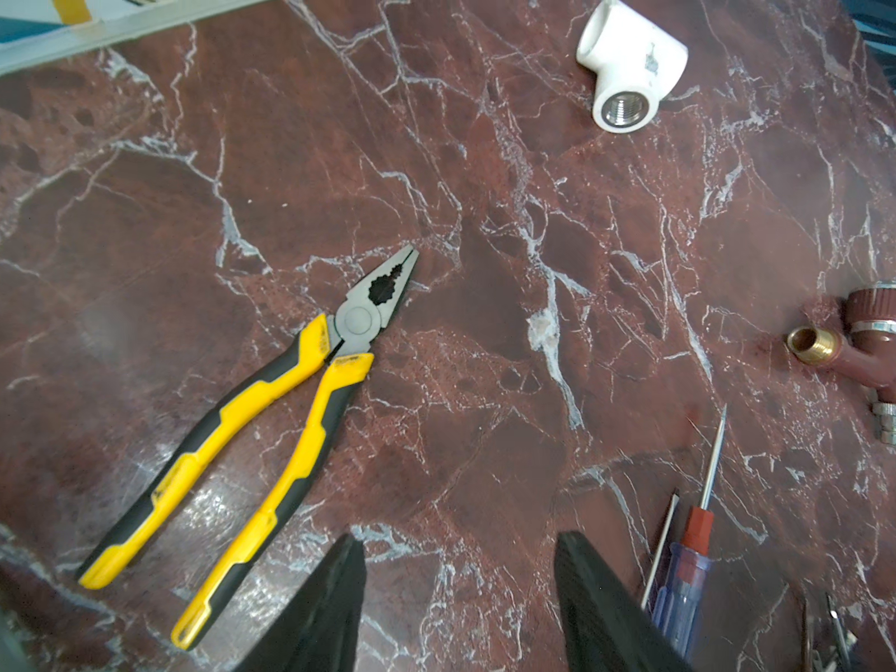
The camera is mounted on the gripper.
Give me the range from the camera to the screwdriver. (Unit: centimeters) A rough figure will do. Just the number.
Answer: 20
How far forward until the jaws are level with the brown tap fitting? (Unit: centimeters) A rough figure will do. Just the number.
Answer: 18
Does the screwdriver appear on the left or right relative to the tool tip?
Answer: right
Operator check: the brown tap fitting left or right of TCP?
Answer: right
